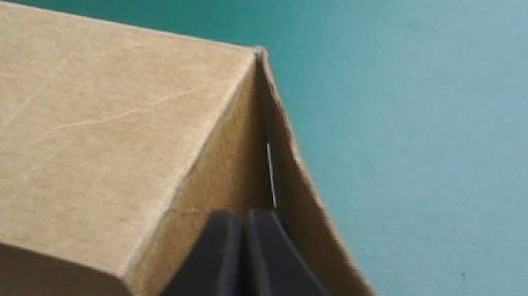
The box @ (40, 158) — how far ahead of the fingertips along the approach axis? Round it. 0.04 metres
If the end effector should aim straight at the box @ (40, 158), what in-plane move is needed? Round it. 0.05 metres to the left and 0.00 metres up
